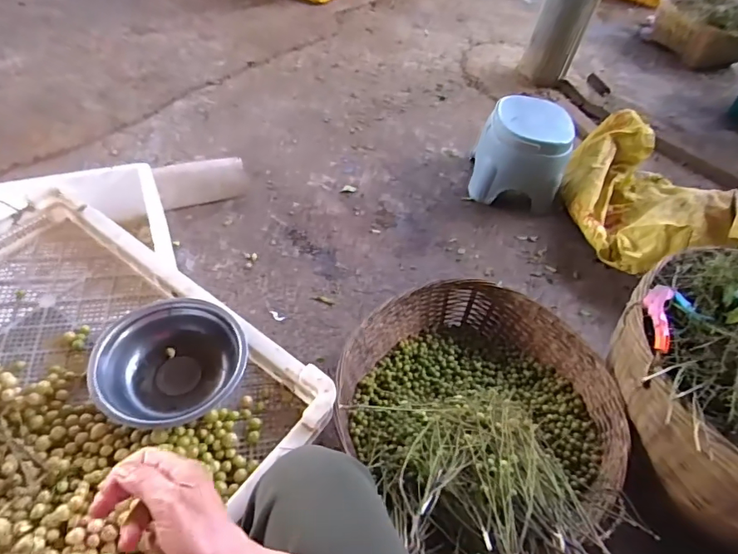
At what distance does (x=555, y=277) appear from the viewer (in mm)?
1051

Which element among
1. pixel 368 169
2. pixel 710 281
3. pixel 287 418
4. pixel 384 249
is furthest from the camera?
pixel 368 169

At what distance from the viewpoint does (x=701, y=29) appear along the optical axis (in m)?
1.407

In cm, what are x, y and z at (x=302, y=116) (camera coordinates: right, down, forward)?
(-19.0, -46.0, 137.4)

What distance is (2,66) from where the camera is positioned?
1.368 metres

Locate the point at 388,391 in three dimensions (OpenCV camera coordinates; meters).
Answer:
(0.036, 0.203, 0.835)

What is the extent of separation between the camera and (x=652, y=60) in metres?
1.509

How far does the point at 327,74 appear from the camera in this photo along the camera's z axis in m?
1.490

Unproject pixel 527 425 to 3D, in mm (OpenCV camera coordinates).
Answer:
(232, 218, 682)

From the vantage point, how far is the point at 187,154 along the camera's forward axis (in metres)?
1.257

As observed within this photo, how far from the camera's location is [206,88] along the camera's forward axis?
4.572 feet

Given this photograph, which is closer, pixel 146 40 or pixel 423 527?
pixel 423 527

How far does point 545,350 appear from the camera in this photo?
2.849ft

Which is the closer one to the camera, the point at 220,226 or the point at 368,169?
the point at 220,226

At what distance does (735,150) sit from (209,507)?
148.5cm

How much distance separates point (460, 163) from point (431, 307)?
56.8 cm

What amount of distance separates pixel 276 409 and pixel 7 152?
1.037 m

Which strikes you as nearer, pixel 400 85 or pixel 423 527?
pixel 423 527

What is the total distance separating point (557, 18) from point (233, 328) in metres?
1.300

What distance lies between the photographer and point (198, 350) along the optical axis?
25.03 inches

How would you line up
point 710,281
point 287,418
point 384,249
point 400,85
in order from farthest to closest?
1. point 400,85
2. point 384,249
3. point 710,281
4. point 287,418

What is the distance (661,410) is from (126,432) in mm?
689

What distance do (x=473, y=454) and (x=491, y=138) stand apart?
0.781m
